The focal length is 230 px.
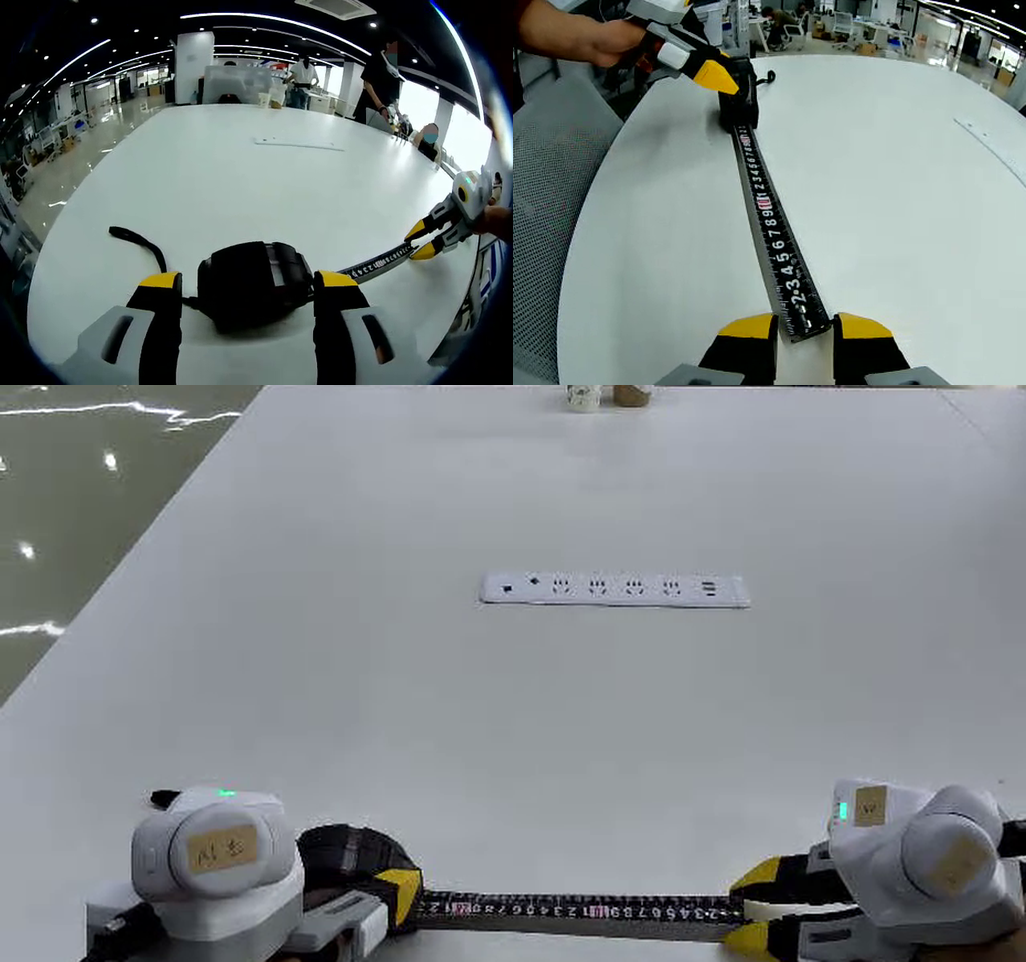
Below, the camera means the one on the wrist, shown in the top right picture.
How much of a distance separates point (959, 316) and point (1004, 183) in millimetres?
225

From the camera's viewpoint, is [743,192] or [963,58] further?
[963,58]

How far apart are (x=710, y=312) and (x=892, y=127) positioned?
0.299 m

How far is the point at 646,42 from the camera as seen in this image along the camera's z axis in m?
0.183

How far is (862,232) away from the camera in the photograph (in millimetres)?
165

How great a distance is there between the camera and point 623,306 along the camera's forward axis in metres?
0.130

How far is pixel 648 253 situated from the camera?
0.534 ft

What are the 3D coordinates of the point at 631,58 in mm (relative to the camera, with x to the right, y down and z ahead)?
(-177, -162, 217)

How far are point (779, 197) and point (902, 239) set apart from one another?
0.348 feet

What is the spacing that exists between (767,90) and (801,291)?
13.51 inches

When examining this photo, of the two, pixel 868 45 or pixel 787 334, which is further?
pixel 868 45

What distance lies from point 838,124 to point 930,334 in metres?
0.253

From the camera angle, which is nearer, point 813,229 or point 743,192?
point 813,229

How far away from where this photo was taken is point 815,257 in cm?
15.3

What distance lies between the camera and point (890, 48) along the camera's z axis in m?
3.394

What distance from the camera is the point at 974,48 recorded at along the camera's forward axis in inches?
116.93

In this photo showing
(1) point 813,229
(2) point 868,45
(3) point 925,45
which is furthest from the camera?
(3) point 925,45

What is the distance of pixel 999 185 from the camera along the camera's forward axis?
7.48 inches

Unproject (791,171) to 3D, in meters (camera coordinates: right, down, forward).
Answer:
(0.020, -0.020, 0.218)

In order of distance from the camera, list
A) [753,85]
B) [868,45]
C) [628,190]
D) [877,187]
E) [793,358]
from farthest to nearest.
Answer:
1. [868,45]
2. [753,85]
3. [628,190]
4. [877,187]
5. [793,358]

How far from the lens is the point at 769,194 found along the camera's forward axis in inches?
7.30

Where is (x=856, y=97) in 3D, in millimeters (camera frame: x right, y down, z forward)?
(140, -161, 348)

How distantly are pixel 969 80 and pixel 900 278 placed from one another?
100.7cm
